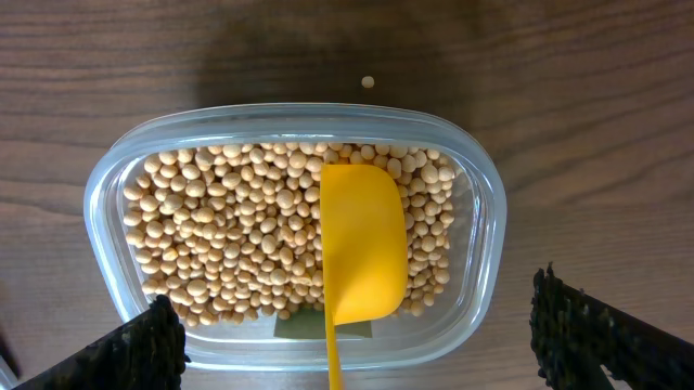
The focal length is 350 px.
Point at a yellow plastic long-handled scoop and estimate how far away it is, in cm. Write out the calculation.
Position in the image: (363, 244)
Edge pixels: (323, 277), (407, 274)
Size in the image = sqrt((407 - 323)**2 + (277 - 274)**2) = 84 px
Actual size ~ 3.4 cm
Distance = focal length * actual size / size in the image = 350 * 3.4 / 84 = 14.2 cm
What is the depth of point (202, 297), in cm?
16.3
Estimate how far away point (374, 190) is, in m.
0.137
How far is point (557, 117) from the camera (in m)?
0.188
